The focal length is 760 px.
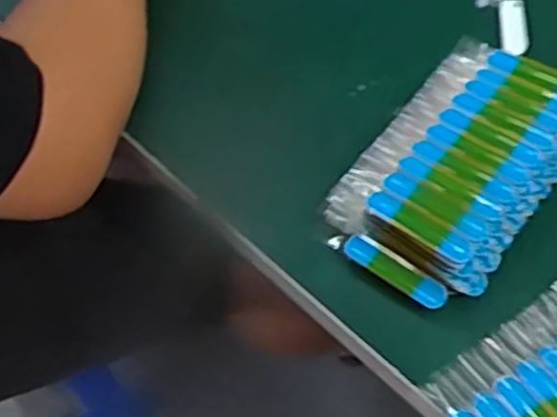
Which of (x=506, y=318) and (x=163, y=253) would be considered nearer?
(x=506, y=318)

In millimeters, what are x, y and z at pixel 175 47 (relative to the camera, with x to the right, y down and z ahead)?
(-75, -117, 551)

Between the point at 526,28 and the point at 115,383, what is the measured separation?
0.69m

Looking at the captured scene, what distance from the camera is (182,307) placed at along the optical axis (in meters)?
0.76

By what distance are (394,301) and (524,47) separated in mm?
233

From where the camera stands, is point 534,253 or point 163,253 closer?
point 534,253

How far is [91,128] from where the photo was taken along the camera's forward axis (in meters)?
0.64

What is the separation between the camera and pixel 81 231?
61.1 centimetres

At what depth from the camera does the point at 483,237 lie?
40.9 centimetres

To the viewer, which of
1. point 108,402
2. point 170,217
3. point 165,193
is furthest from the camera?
point 108,402

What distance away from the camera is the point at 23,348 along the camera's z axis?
700 mm

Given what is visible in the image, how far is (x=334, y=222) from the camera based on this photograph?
0.45m

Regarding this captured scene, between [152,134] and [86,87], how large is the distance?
0.09m

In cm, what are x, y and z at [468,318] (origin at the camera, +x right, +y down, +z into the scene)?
(10.3, 6.0, 41.8)

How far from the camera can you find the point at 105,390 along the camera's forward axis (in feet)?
3.29

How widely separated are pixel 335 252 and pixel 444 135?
0.10m

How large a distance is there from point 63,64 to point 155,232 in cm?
18.1

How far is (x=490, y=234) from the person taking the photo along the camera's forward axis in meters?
0.41

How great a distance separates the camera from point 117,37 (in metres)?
0.58

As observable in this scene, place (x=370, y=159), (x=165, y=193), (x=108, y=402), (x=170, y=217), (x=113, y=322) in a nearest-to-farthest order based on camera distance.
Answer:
1. (x=370, y=159)
2. (x=165, y=193)
3. (x=170, y=217)
4. (x=113, y=322)
5. (x=108, y=402)

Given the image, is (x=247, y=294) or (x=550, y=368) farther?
(x=247, y=294)

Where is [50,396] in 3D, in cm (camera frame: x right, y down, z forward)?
(-34.1, 28.2, 112.9)
